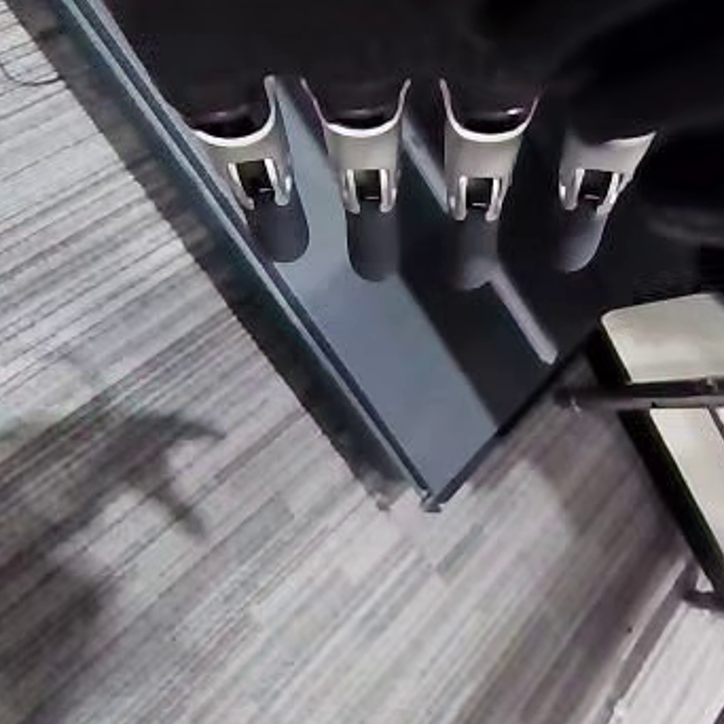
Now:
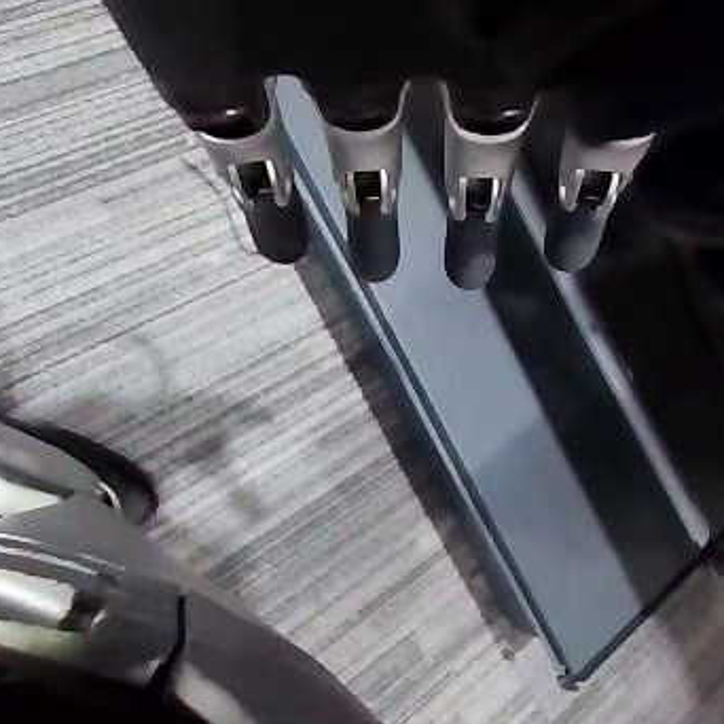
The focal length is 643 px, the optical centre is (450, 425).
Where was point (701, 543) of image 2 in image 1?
[550, 361]
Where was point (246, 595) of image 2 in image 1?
[79, 468]
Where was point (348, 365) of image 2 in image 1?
[161, 212]
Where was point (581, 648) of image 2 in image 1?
[440, 471]
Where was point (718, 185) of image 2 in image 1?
on the gripper
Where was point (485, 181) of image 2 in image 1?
on the gripper
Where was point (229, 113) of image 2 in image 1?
on the gripper
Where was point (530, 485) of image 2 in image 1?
[367, 310]
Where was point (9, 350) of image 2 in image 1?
out of view
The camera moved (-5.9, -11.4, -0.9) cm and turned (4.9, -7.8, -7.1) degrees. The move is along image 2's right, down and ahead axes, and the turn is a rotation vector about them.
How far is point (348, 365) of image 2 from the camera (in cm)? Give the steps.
Same point in image 1: (161, 212)
Lens distortion: small
Corrected for the turn = (161, 212) rotated by (-4.9, 7.8, 7.1) degrees = (289, 254)
Parallax in y = 254 - 365 = -111 px
Pixels from centre = 254 - 425 = -171 px
Depth = (focal length × move down - pixels from centre × move ahead) / parallax = (643 × (-11.4) - (-171) × (-0.9)) / (-111) = (-7330.2 - 153.9) / (-111) = -7484.1 / (-111) = 67.4 cm
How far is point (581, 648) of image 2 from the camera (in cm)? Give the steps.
Same point in image 1: (440, 471)
Lens distortion: small
Corrected for the turn = (440, 471) rotated by (-4.9, 7.8, 7.1) degrees = (519, 531)
Parallax in y = 531 - 648 = -117 px
Pixels from centre = 531 - 425 = 106 px
Depth = (focal length × move down - pixels from centre × move ahead) / parallax = (643 × (-11.4) - 106 × (-0.9)) / (-117) = (-7330.2 - (-95.4)) / (-117) = -7234.8 / (-117) = 61.8 cm
